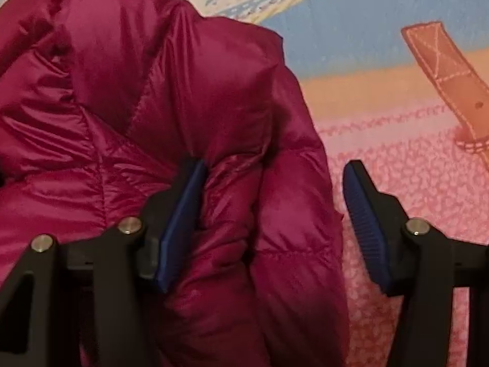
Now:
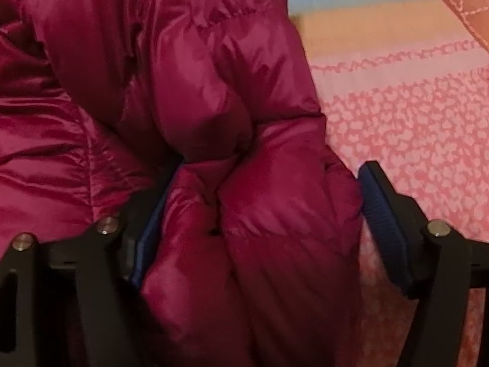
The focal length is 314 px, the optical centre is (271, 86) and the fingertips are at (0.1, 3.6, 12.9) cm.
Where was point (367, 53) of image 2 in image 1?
[354, 118]
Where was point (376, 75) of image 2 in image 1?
[361, 138]
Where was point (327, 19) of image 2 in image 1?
[321, 86]
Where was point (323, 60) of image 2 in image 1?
[317, 126]
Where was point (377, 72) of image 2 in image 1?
[362, 135]
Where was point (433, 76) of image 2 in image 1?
[407, 138]
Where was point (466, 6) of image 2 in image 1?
[440, 72]
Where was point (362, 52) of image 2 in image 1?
[349, 117]
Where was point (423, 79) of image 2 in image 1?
[399, 141]
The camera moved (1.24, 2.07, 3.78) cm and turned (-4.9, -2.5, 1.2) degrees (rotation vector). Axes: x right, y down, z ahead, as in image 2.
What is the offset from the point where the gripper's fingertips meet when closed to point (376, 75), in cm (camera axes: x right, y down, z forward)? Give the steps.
Same point in image 1: (361, 138)
Lens distortion: too large to triangulate
Depth: about 15.2 cm
Right of the camera: about 5.3 cm
Down from the camera: about -0.5 cm
Offset = (right, down, depth) - fingertips = (5.3, -0.5, 15.2) - (0.1, 3.6, 12.9) = (5.2, -4.1, 2.3) cm
Would closing now pinch that exact spot? no
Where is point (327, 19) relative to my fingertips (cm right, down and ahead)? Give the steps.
Same point in image 1: (321, 86)
Lens distortion: small
Corrected for the turn = (321, 86) rotated by (4.9, 2.5, -1.2) degrees = (335, 58)
Disparity in y = 58 - 19 = 39 px
Pixels from centre = 58 - 86 = -28 px
Depth = (focal length * move down - pixels from centre * move ahead) / disparity = (314 * 2.07 - (-28) * 3.78) / 39 = (649.98 - (-105.84)) / 39 = 755.82 / 39 = 19.4 cm
Right of the camera: about 3.6 cm
Down from the camera: about -4.2 cm
Offset = (right, down, depth) - fingertips = (3.6, -4.2, 19.4) - (0.1, 3.6, 12.9) = (3.5, -7.8, 6.5) cm
Would closing now pinch that exact spot? no
